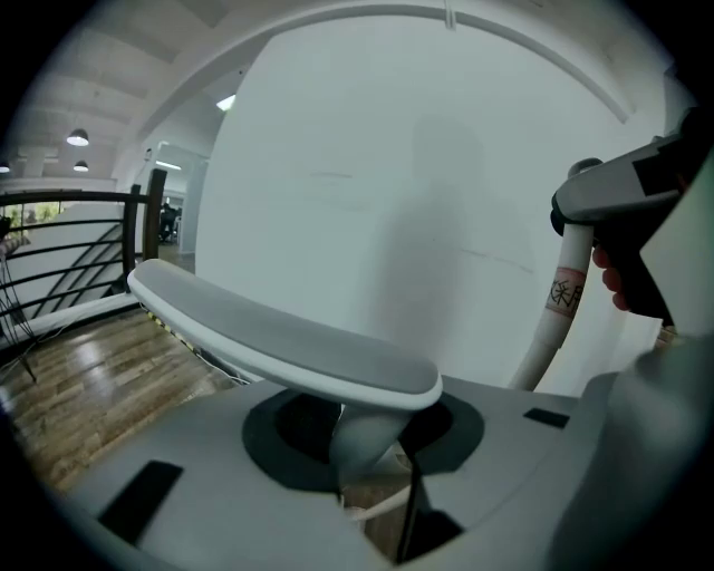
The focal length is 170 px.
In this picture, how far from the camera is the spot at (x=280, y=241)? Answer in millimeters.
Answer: Its depth is about 522 millimeters.
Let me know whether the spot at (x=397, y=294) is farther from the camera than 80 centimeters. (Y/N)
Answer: N.
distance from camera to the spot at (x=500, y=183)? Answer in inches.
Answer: It's 14.1 inches away.
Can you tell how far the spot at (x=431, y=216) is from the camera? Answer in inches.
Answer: 16.6 inches.
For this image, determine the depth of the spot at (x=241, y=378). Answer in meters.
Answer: Close to 0.696 meters.
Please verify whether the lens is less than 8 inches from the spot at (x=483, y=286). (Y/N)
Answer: N.
